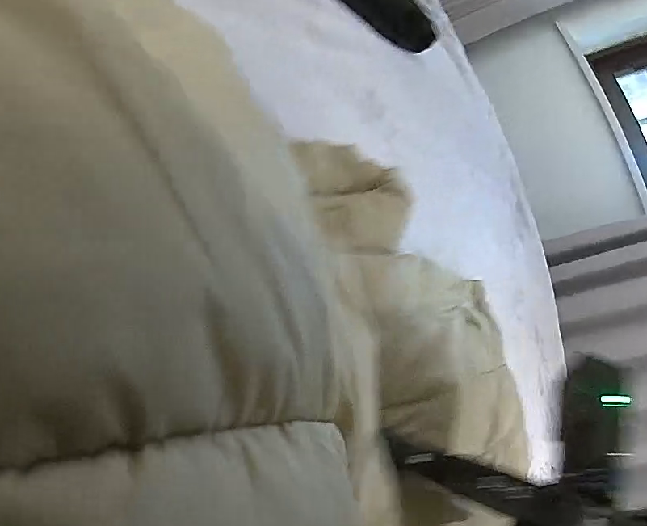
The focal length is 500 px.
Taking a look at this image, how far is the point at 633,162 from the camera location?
1.39 meters

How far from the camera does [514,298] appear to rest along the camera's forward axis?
0.80 metres

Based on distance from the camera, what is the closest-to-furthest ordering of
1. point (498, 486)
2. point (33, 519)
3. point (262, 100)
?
point (33, 519) < point (498, 486) < point (262, 100)

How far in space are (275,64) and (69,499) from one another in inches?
18.75

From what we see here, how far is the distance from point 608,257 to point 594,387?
1.31 m

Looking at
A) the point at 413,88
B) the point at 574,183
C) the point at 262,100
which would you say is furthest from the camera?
the point at 574,183

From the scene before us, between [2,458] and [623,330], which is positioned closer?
[2,458]

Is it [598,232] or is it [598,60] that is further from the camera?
[598,60]

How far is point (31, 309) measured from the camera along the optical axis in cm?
5.4

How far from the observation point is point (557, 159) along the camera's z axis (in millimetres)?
1613

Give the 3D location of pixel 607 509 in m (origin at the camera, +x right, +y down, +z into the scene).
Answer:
(0.162, 0.118, 0.217)

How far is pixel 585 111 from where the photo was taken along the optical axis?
1561 mm

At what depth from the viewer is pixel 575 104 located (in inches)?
62.40

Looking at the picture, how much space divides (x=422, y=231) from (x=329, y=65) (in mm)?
220

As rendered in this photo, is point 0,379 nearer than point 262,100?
Yes

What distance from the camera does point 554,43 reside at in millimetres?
1633

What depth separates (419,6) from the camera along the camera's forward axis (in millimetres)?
822

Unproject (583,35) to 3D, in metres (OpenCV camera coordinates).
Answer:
(1.017, -0.936, 1.605)

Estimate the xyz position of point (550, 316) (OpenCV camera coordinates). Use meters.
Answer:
(0.489, 0.087, 0.995)

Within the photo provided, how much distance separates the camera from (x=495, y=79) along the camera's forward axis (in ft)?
5.82

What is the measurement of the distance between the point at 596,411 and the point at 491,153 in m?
0.87

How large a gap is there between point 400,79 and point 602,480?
0.66 m

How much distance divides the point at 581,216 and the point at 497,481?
5.014 ft
